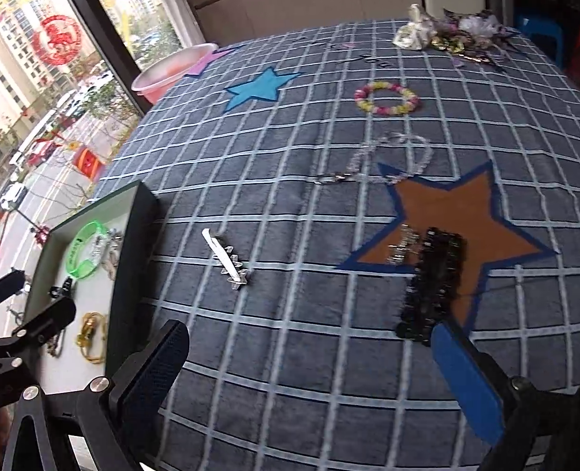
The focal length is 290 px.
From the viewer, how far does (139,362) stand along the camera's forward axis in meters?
0.077

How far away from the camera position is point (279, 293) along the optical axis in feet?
0.650

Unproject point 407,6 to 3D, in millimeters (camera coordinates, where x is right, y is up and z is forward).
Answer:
(529, 1094, 951)

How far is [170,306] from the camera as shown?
22.1cm

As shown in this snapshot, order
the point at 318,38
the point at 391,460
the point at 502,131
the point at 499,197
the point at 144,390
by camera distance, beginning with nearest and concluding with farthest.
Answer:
the point at 144,390 < the point at 391,460 < the point at 499,197 < the point at 502,131 < the point at 318,38

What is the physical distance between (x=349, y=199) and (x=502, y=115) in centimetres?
20.9

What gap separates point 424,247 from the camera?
0.176 meters

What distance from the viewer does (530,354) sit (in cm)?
11.9

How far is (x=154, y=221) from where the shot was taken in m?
0.287

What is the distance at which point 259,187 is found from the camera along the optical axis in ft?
0.862

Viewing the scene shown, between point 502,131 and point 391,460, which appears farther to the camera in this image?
point 502,131

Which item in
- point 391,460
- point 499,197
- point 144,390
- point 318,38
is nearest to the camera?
point 144,390

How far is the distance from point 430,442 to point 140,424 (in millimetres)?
147

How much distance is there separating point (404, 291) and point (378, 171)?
10.9cm

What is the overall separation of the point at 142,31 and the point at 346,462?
167.8 cm

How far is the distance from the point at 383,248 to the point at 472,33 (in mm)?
429

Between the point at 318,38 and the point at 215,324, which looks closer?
the point at 215,324

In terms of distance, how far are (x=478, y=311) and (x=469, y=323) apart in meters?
0.010

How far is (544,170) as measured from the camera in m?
0.179

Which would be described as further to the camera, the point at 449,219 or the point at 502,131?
the point at 502,131

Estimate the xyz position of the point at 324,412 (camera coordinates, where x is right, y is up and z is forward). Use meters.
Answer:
(0.019, -0.105, 0.146)

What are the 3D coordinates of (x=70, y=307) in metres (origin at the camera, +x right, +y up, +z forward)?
(-0.145, -0.045, 0.144)

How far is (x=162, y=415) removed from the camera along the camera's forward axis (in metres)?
0.171
